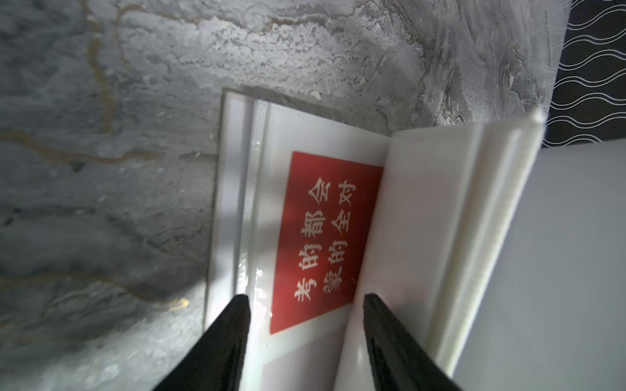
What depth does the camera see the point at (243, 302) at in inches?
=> Relative to the camera, the point at (243, 302) sits at a depth of 3.6 inches.
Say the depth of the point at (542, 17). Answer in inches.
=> The image puts the point at (542, 17) at a depth of 14.3 inches.
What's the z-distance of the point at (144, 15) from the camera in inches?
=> The point at (144, 15) lies at roughly 3.1 inches from the camera.
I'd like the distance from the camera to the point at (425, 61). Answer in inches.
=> The depth of the point at (425, 61) is 7.3 inches.
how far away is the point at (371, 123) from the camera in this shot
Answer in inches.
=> The camera is separated from the point at (371, 123) by 6.2 inches.
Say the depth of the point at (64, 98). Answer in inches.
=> The camera sees the point at (64, 98) at a depth of 2.8 inches.
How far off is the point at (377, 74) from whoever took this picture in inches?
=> From the viewpoint of this photo, the point at (377, 74) is 6.1 inches away.
